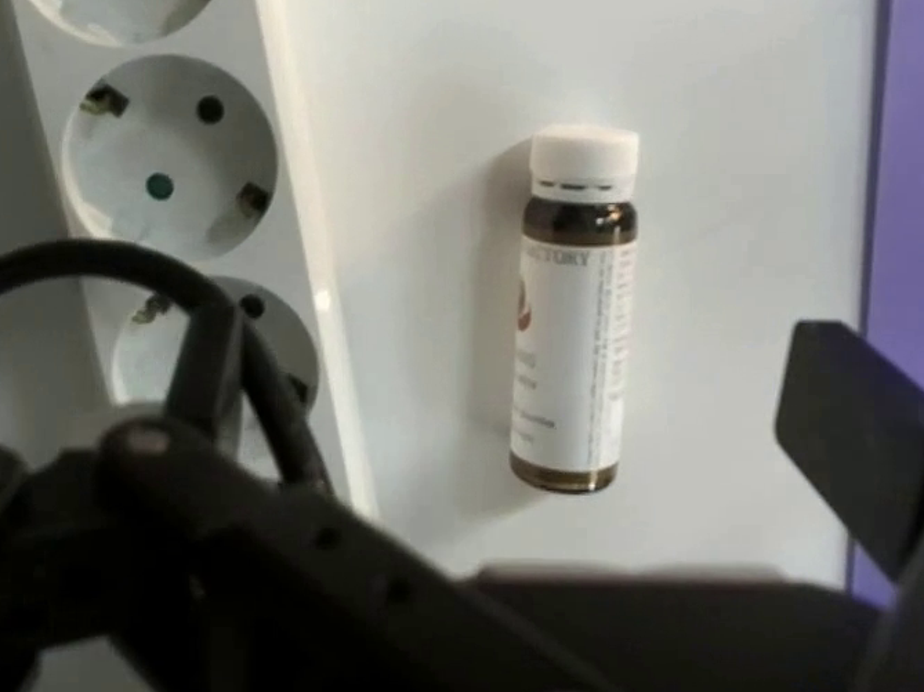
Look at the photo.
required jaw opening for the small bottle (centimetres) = 2.4
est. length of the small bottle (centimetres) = 8.0
